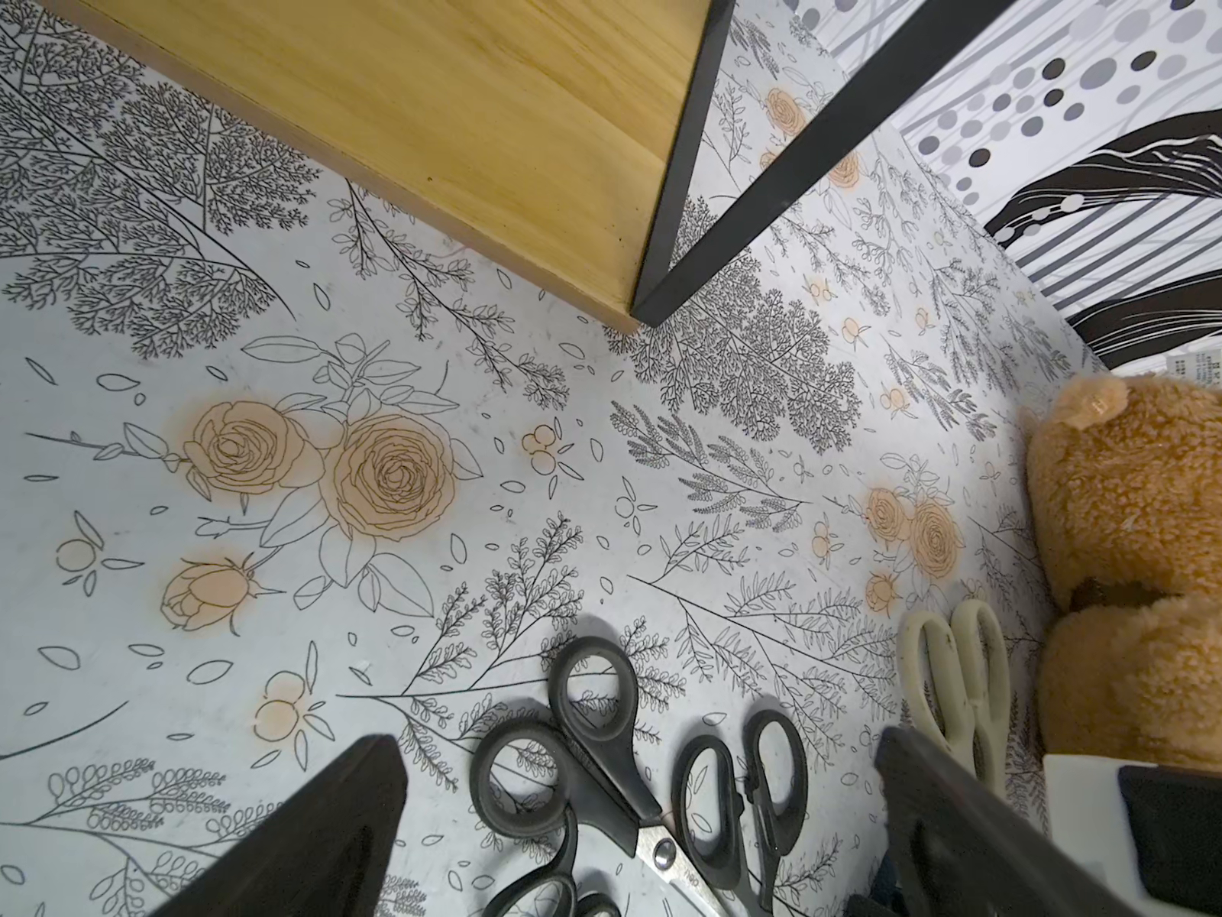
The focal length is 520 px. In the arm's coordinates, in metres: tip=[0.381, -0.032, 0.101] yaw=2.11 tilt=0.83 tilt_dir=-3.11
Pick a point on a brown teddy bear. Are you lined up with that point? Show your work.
Brown teddy bear: at (1194, 504)
Going straight down, the gripper lands at: (501, 678)
Offset right in the picture ≈ 0.327 m
Offset up in the picture ≈ 0.067 m
Picture right, in the arm's axes = (cos(yaw), sin(yaw)) = (cos(2.11), sin(2.11)) = (-0.513, 0.858)
Picture up, in the arm's axes = (-sin(yaw), cos(yaw)) = (-0.858, -0.513)
Move = offset right × picture right + offset up × picture up = 0.327 × (-0.513, 0.858) + 0.067 × (-0.858, -0.513) = (-0.225, 0.246) m
New position = tip + move = (0.381, -0.032) + (-0.225, 0.246) = (0.156, 0.214) m
Length of the move = √((-0.225)² + 0.246²) = 0.333 m
Lined up (within 0.02 m)? 0.333 ≥ 0.02, so no
